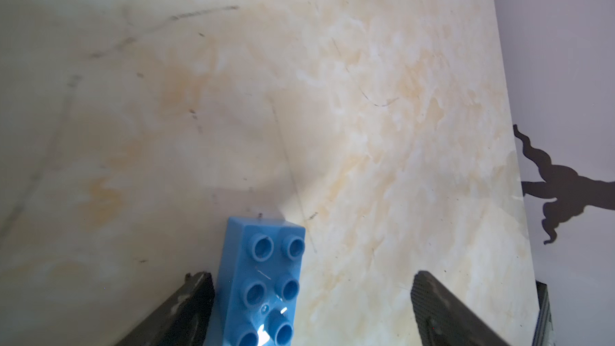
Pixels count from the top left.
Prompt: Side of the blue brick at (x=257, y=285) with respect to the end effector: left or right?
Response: Left

